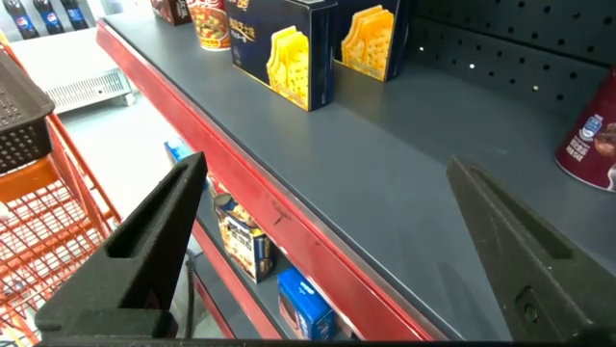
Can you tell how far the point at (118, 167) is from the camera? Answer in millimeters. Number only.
1545
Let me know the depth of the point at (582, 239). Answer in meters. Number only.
0.256
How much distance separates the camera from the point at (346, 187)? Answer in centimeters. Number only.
29.2
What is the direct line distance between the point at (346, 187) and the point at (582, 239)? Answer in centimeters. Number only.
19.8
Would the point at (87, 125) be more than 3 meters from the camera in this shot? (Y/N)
N
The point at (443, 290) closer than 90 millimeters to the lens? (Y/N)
N
